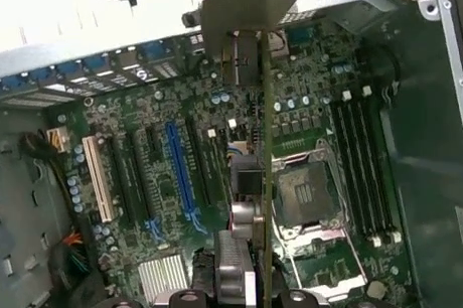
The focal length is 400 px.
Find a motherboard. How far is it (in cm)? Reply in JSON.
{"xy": [149, 150], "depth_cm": 39.9}
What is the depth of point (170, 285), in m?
0.40
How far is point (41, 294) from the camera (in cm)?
31.9
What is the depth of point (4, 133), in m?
0.32
